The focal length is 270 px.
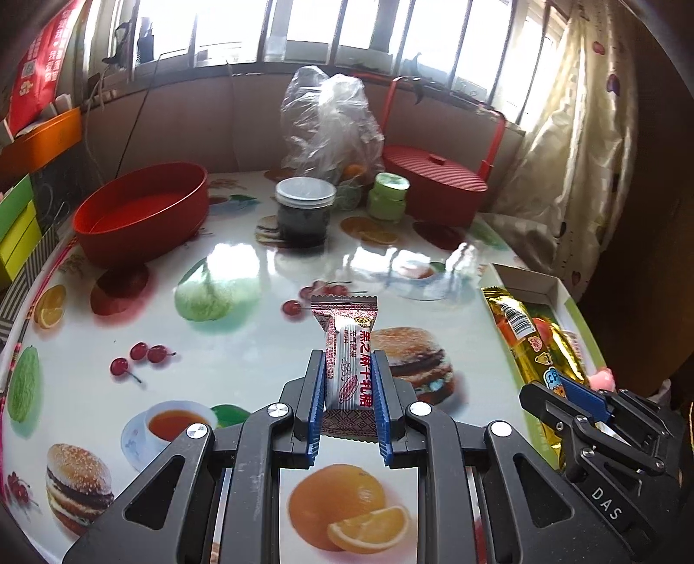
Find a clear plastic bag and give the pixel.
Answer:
[330, 121]

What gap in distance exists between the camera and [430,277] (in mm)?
310

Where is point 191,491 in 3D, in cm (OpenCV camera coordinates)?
(-3.7, 4.8, 4.2)

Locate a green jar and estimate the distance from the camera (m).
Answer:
(389, 195), 0.351 m

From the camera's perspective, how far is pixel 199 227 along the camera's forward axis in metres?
0.307

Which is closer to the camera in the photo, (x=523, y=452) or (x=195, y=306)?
(x=523, y=452)

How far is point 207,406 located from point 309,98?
393 mm

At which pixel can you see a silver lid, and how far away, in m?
(305, 191), 0.291 m

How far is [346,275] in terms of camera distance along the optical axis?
0.939ft

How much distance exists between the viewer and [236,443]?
6.7 centimetres

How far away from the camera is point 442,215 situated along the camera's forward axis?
1.327ft

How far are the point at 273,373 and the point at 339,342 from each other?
0.332 ft

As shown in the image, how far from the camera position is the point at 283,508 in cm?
12.5

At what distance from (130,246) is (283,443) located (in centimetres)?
28.5

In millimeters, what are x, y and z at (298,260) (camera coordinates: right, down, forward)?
(-52, -35, 292)

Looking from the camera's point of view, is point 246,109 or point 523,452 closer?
point 523,452

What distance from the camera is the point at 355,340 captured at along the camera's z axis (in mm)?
120

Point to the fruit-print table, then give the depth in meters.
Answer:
(243,348), 0.205 meters

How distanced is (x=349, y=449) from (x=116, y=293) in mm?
278

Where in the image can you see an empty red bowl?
(144, 213)

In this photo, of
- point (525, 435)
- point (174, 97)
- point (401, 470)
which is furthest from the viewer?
point (174, 97)

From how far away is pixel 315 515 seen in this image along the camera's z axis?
0.125 m
